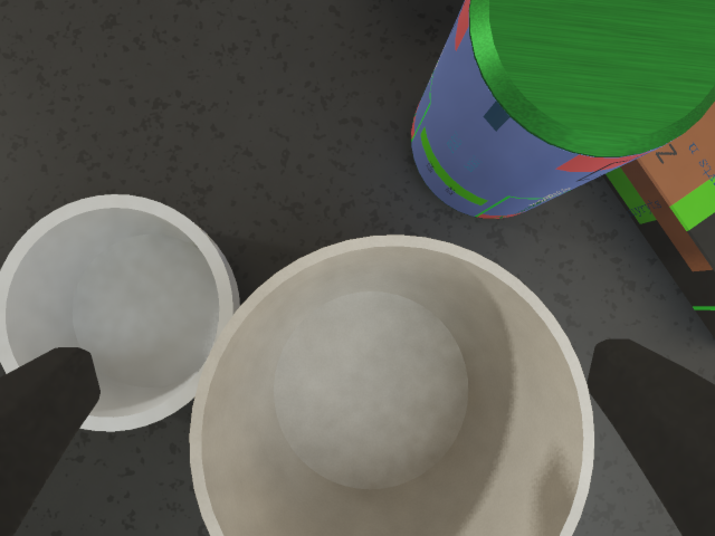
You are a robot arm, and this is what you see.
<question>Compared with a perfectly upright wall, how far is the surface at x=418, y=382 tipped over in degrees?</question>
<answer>90°</answer>
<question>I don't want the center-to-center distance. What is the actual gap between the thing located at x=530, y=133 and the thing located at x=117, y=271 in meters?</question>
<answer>0.092 m</answer>
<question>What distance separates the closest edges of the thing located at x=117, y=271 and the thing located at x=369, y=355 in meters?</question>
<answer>0.006 m</answer>
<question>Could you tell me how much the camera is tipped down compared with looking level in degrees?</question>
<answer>85°</answer>
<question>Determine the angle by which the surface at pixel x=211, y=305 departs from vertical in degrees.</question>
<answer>90°</answer>
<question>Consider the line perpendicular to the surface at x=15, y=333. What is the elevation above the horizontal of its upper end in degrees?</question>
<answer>1°</answer>
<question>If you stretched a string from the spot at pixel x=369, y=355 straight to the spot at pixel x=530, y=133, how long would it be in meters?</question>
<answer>0.125 m</answer>
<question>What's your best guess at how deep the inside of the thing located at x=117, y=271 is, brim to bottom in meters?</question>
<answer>0.040 m</answer>
